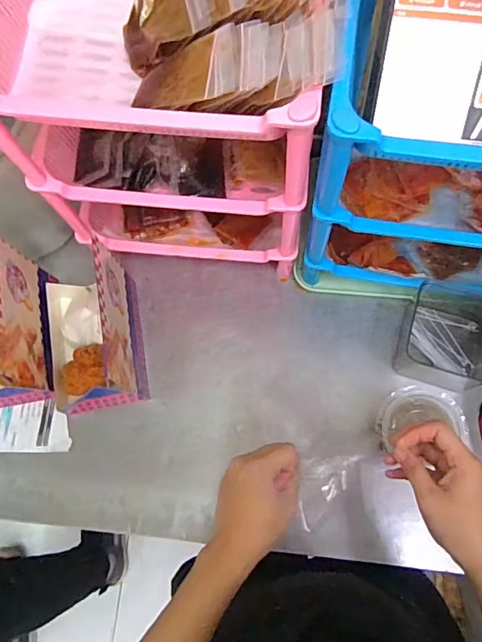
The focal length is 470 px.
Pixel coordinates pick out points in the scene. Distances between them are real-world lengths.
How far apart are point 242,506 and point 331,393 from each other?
0.297m

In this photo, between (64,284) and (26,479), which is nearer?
(26,479)

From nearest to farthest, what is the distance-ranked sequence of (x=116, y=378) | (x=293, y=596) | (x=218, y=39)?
(x=218, y=39)
(x=293, y=596)
(x=116, y=378)

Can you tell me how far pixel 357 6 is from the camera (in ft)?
1.265

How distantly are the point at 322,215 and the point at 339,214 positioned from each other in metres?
0.017

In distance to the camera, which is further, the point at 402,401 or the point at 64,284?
the point at 64,284

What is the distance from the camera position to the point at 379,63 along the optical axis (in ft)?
1.216

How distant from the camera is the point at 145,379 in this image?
647mm

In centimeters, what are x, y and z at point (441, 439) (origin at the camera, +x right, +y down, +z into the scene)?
(17.2, 10.2, 39.0)

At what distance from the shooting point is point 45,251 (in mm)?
703

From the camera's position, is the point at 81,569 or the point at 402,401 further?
the point at 81,569

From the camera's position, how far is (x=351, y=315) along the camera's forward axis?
26.19 inches

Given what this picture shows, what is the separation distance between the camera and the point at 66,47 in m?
0.457

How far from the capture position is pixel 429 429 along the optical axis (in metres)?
0.399

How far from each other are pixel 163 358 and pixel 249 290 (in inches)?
6.17

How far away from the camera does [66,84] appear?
44.0cm

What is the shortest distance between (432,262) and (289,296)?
0.209 m

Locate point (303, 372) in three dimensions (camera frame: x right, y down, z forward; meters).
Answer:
(0.090, 0.073, 0.656)

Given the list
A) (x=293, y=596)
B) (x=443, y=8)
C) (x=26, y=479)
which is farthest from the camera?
(x=26, y=479)

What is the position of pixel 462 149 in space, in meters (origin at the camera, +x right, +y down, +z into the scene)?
(0.189, -0.145, 0.386)

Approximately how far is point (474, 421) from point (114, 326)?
0.483m

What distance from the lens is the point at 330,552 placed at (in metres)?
0.563

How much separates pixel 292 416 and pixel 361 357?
0.129 metres
